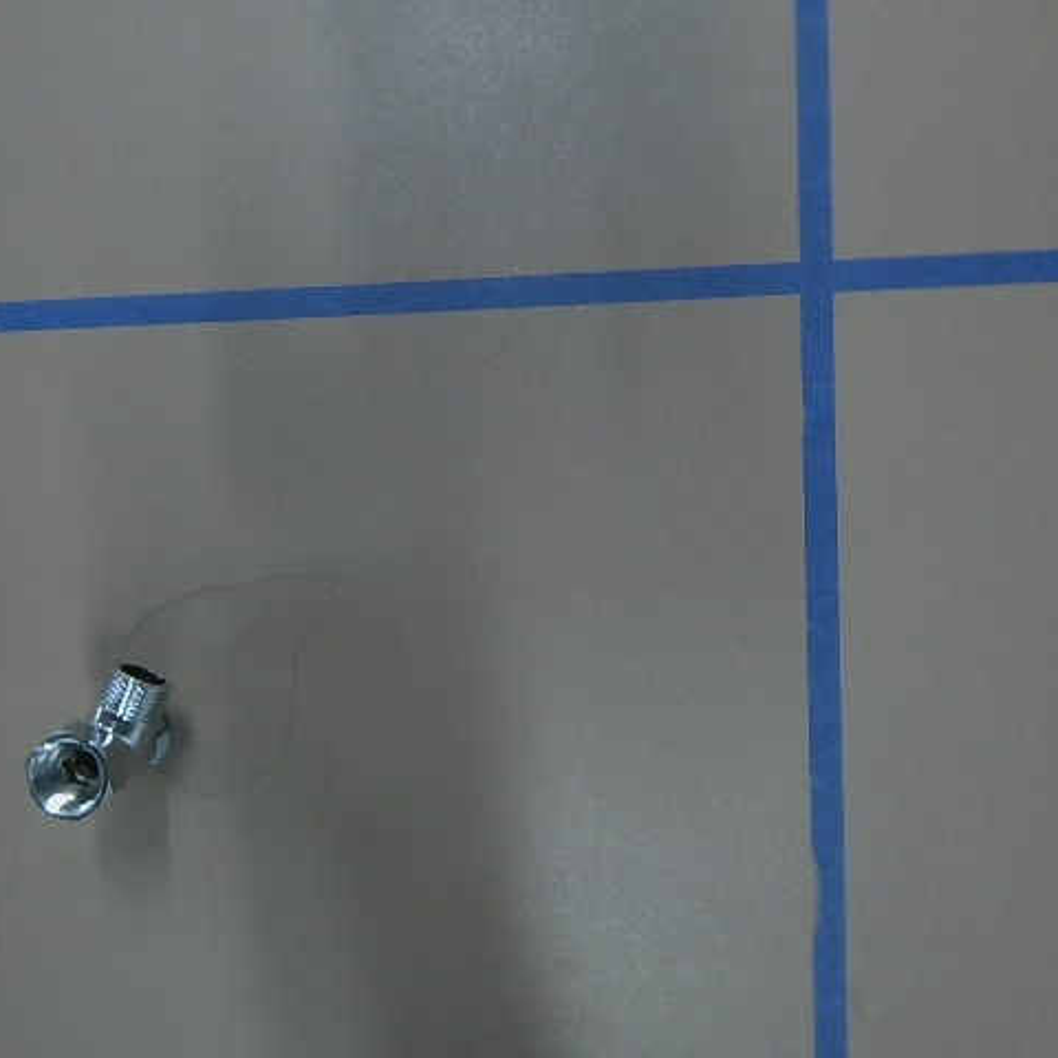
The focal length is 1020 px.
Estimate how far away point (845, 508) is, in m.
0.322
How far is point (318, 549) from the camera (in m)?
0.339
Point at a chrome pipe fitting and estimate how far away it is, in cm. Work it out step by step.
Pixel: (76, 770)
Edges: (42, 809), (167, 688)
Span in the image = √((167 - 42)² + (809 - 688)²) = 174 px
Actual span ≈ 4.9 cm
Distance = focal length · actual span / span in the image = 1020 · 4.9 / 174 = 28.7 cm
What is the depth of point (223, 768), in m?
0.343
